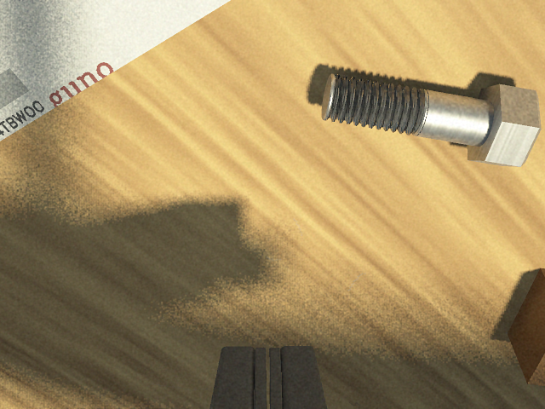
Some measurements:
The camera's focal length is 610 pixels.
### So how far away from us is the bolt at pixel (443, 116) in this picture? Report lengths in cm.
Roughly 14.8 cm from the viewpoint.

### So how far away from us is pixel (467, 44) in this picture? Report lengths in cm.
Roughly 15.3 cm from the viewpoint.

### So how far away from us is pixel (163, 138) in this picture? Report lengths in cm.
Roughly 16.9 cm from the viewpoint.

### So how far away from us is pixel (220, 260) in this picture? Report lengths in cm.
Roughly 19.4 cm from the viewpoint.

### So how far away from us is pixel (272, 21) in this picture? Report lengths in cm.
Roughly 15.0 cm from the viewpoint.

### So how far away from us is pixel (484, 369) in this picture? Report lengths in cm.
Roughly 21.9 cm from the viewpoint.

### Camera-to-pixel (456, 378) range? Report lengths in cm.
22.2 cm or so.

